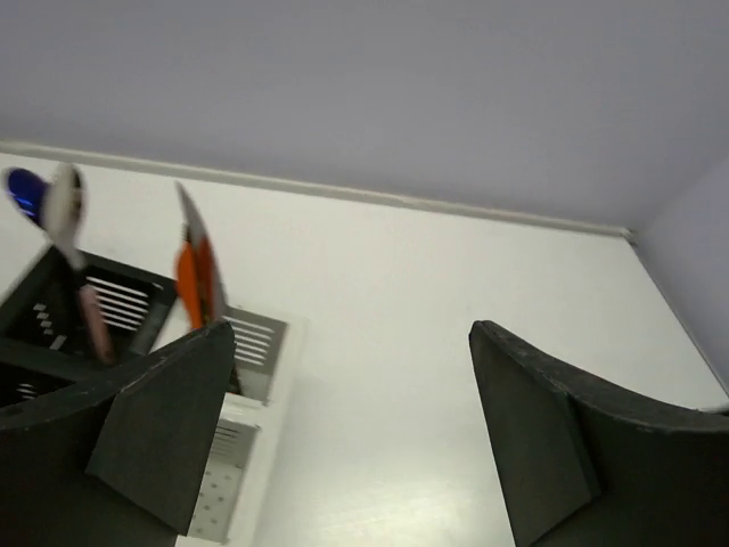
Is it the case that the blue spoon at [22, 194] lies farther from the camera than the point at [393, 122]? no
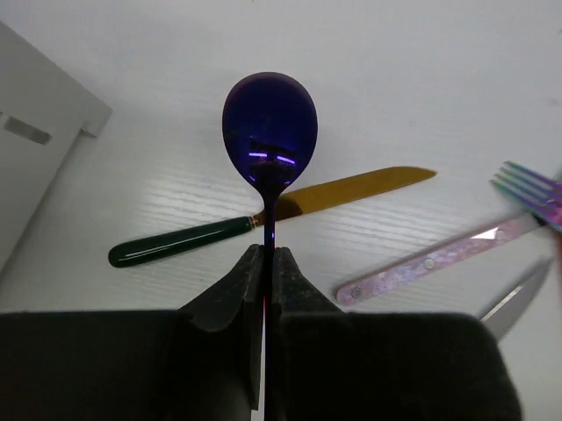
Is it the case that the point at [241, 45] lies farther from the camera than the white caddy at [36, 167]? yes
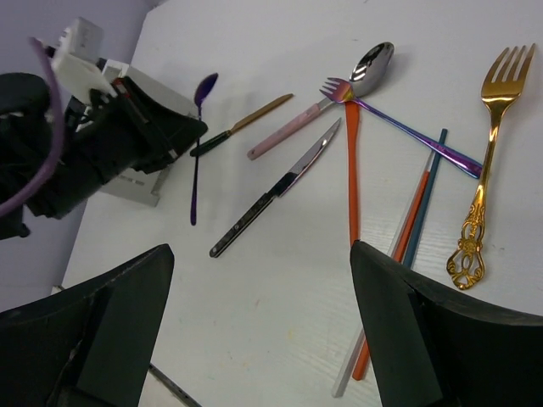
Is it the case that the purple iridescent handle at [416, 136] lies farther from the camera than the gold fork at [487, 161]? yes
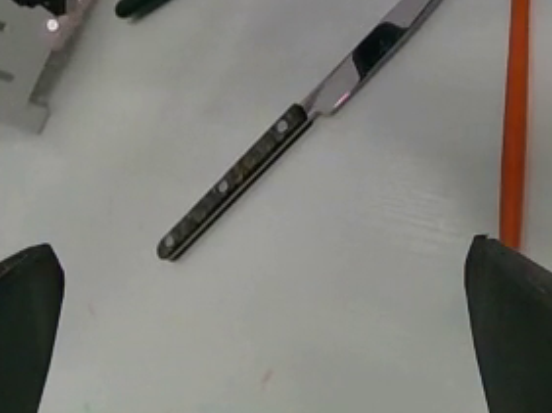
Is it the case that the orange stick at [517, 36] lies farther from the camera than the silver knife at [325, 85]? no
